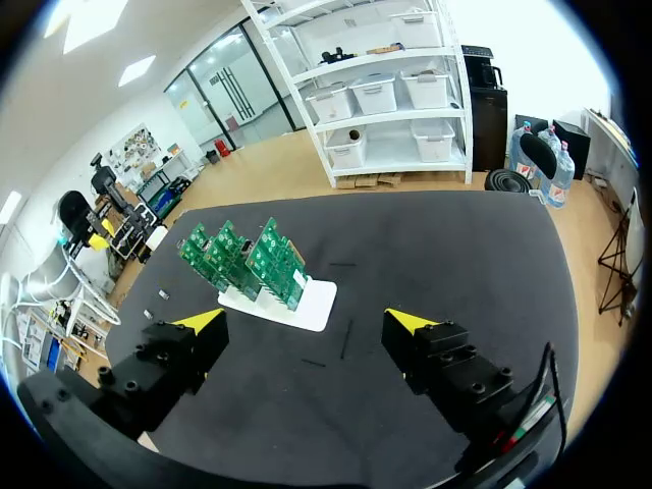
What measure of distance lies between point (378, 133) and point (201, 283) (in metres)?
1.862

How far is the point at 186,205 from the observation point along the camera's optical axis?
9.842 feet

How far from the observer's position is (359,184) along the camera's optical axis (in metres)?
1.678

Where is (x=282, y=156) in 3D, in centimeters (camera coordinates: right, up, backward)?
(-38.8, 107.9, -272.1)

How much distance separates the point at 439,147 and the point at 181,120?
489.2 cm

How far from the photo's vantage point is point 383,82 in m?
0.990

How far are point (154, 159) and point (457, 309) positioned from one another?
183.64 inches

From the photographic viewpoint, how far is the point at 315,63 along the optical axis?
1.397 meters

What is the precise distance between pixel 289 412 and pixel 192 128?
521.7 cm

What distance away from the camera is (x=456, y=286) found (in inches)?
9.40

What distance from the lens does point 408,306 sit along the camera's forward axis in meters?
0.254

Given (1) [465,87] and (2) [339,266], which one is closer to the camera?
(2) [339,266]

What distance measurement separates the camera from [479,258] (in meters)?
0.246

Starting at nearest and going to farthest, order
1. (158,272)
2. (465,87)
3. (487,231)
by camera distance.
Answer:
(487,231) → (158,272) → (465,87)

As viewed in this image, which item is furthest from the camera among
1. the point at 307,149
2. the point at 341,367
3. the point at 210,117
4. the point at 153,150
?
the point at 210,117

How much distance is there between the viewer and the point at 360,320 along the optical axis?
268 millimetres

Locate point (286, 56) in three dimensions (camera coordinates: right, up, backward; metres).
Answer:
(-0.302, 2.186, -1.906)

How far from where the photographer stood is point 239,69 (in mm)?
2618

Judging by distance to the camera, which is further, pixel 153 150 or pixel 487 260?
pixel 153 150

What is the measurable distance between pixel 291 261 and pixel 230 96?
4040mm

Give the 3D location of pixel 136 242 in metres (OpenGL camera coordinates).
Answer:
(-2.684, -0.092, -2.477)

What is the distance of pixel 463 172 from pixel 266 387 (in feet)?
6.024

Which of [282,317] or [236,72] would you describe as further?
[236,72]
